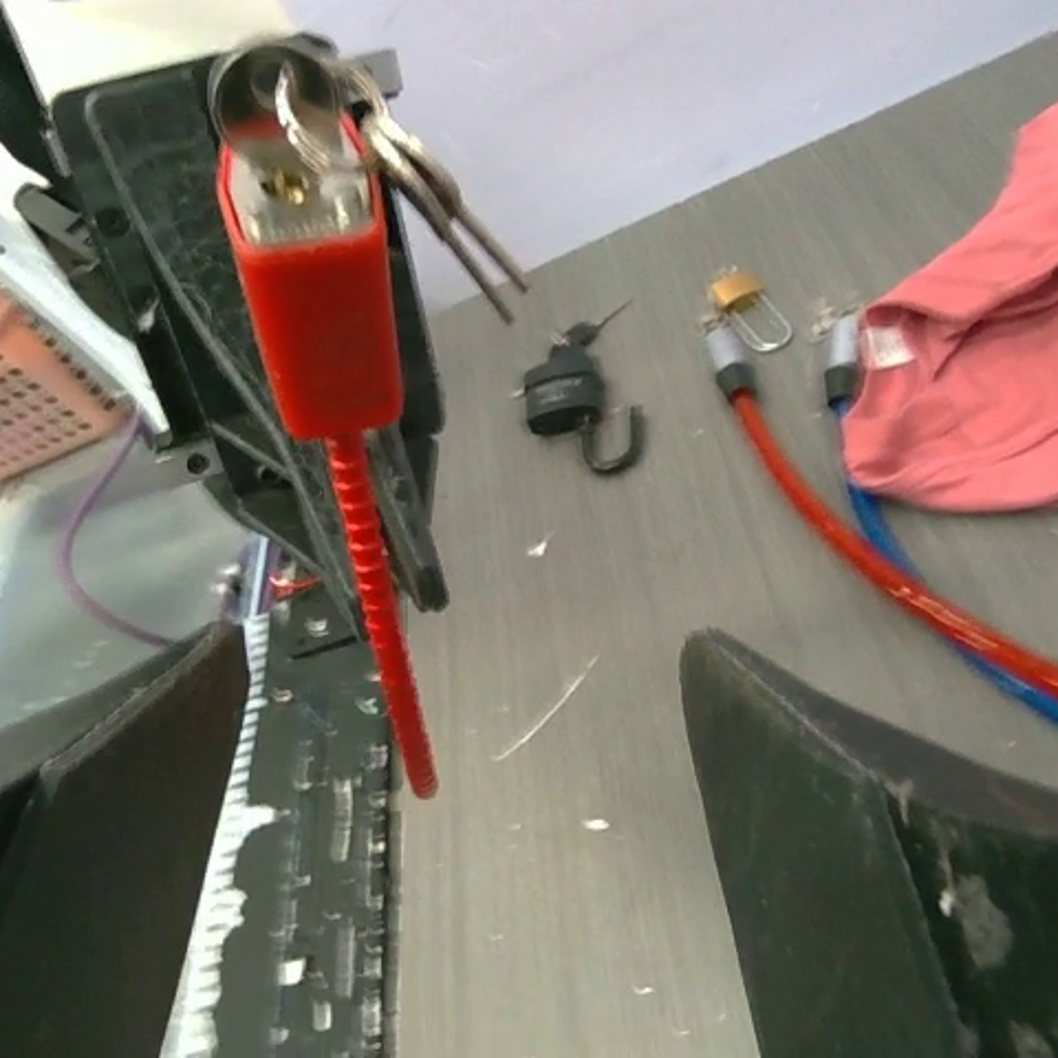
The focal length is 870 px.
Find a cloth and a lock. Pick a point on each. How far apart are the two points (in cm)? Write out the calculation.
Cloth: pixel (1028, 362), depth ≈ 46.0 cm
Lock: pixel (563, 391), depth ≈ 60.7 cm
Gap in the image plane ≈ 23.6 cm
Depth gap = 60.7 − 46.0 = 14.7 cm
Total distance = √(gap in the image plane² + depth gap²) = √(23.6² + 14.7²) = 27.8 cm
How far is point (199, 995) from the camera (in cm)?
47.7
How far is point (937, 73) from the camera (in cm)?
70.7
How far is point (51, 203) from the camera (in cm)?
30.7
